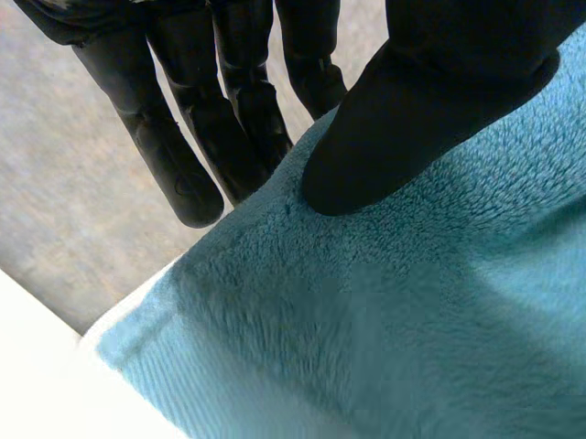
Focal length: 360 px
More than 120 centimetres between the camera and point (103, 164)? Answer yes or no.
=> No
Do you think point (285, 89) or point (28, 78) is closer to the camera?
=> point (28, 78)
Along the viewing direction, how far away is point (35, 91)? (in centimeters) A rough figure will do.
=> 54
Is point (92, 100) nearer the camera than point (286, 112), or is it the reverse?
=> point (92, 100)
